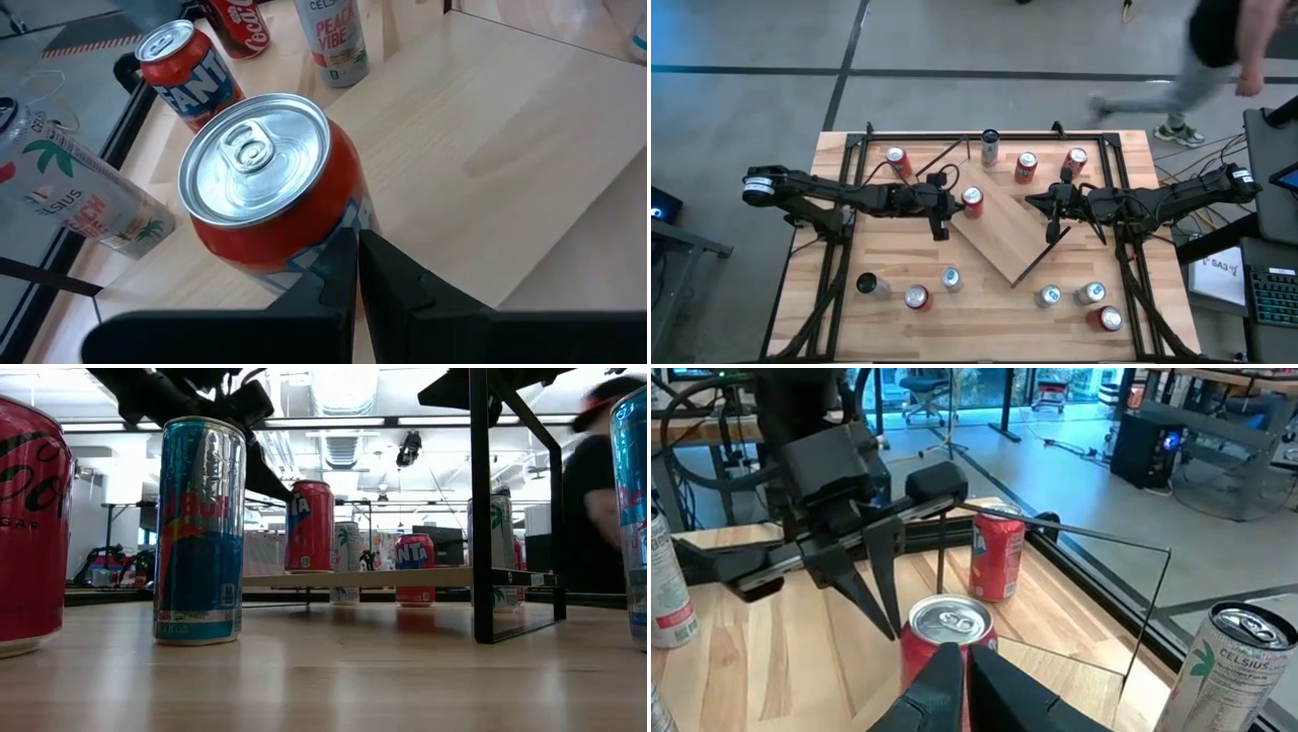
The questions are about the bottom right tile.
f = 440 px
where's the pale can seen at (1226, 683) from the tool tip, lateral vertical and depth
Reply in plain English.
Head 19.6cm right, 10.9cm down and 16.7cm forward.

